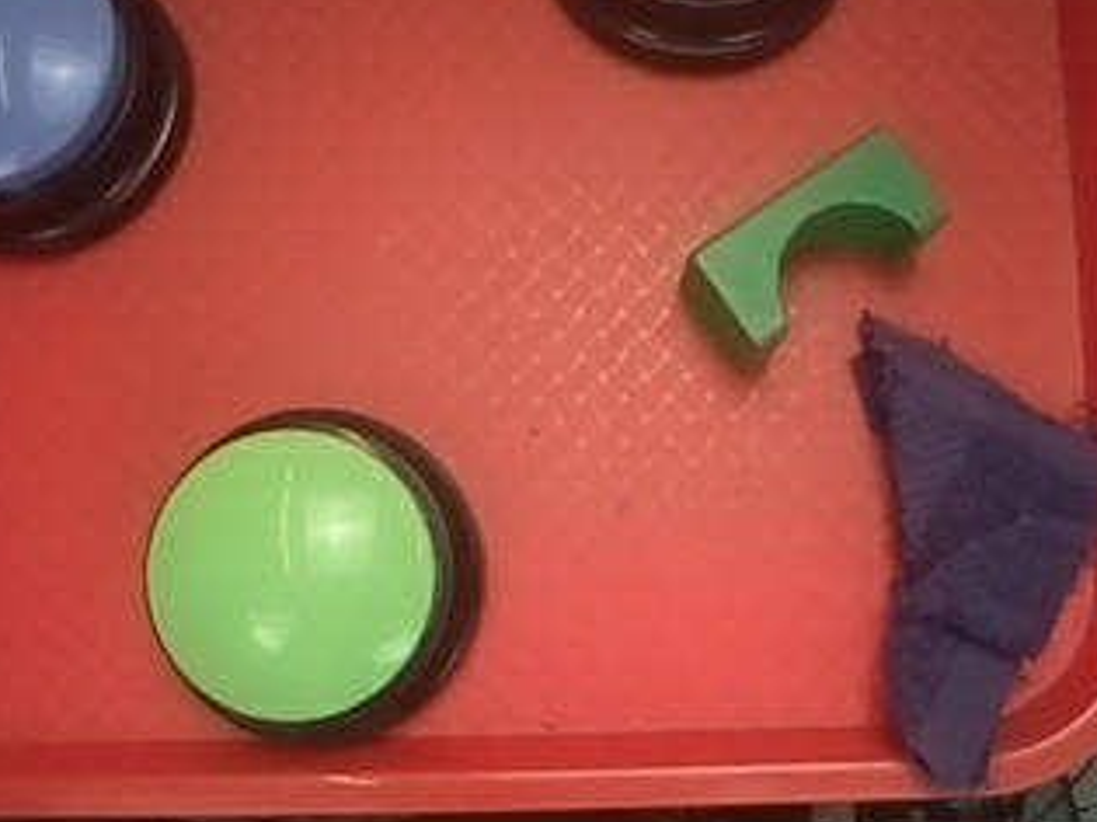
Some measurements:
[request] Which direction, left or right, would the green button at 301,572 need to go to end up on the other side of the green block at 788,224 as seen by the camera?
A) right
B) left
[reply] A
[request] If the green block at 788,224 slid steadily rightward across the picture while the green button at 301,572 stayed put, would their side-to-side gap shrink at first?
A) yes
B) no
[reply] B
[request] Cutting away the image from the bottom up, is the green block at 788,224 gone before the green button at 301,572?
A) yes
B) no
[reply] B
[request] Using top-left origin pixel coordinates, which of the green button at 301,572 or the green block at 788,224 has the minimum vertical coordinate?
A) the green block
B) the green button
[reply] A
